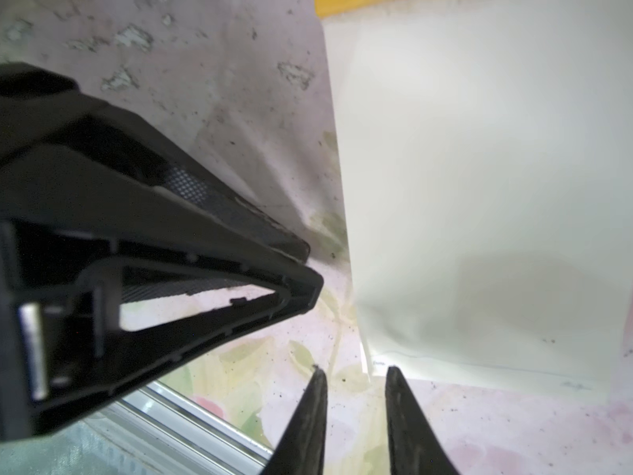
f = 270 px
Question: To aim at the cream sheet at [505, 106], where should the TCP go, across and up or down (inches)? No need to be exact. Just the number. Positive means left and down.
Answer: -2, -3

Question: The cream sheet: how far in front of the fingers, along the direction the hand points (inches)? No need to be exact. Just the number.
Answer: 1

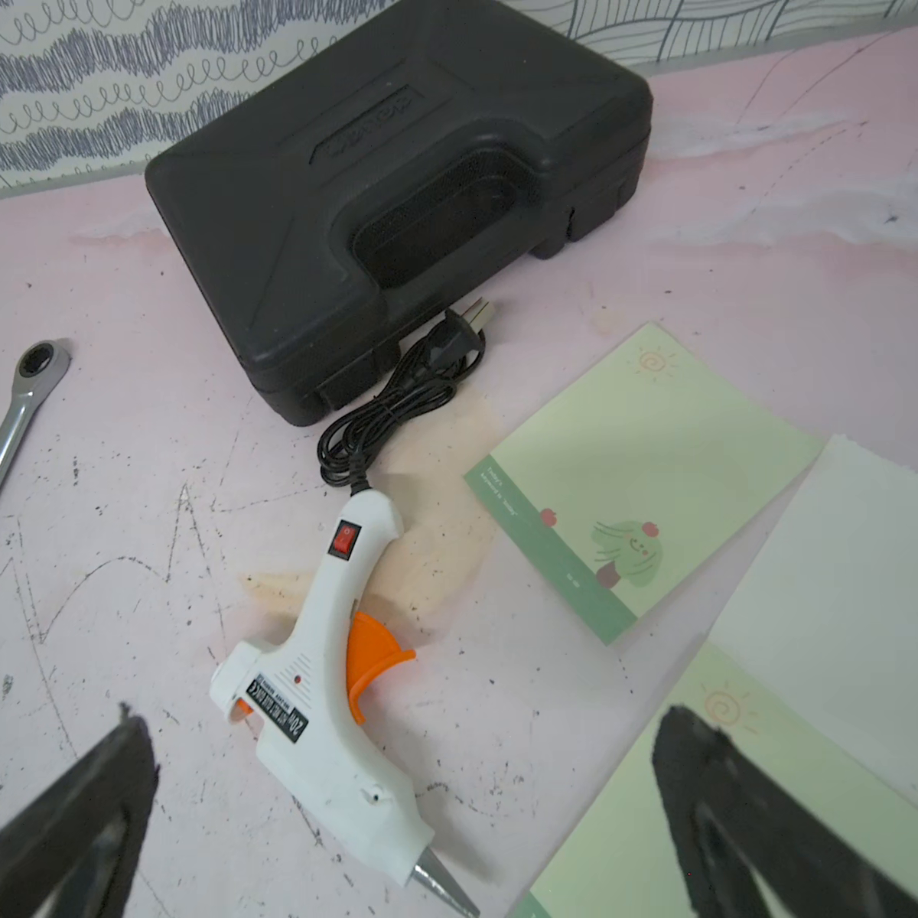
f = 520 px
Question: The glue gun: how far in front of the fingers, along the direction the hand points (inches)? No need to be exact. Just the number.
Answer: 3

